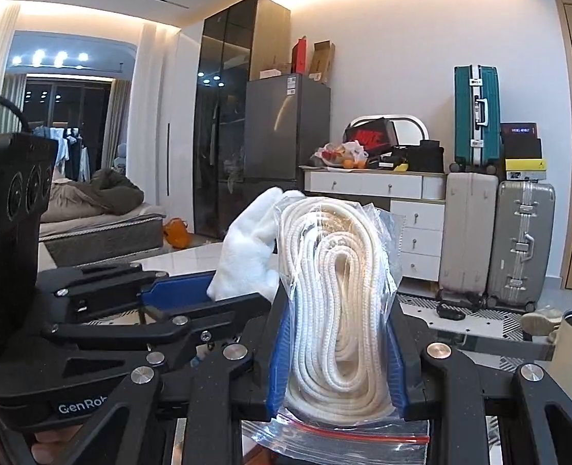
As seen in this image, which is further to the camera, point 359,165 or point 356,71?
point 356,71

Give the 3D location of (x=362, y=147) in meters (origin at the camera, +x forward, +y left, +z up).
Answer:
(2.042, -0.515, 0.577)

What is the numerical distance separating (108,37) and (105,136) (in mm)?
1862

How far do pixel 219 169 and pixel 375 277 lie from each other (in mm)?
2827

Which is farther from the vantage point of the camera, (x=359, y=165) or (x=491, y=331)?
(x=359, y=165)

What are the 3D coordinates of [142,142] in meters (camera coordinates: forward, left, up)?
(3.243, 1.685, 0.987)

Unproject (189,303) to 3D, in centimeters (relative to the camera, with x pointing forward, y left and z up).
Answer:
(17.4, 5.7, -4.1)

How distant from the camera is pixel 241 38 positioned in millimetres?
2400

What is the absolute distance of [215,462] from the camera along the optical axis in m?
0.049

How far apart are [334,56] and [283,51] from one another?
52.9 cm

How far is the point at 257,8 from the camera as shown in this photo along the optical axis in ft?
7.380

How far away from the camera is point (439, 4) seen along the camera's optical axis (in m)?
1.695

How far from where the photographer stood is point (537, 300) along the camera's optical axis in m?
1.290

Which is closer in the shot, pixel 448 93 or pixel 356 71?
pixel 448 93

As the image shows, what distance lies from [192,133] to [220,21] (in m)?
1.175

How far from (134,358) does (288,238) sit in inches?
2.92

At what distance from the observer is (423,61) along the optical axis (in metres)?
1.898

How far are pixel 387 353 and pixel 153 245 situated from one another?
195.7 cm

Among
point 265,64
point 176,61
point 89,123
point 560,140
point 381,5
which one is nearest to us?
point 560,140

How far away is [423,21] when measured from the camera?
1.814 meters

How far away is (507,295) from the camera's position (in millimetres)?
1393

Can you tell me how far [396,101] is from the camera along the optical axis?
209.3 cm

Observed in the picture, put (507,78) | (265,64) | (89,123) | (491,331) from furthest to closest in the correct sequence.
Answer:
1. (89,123)
2. (265,64)
3. (507,78)
4. (491,331)
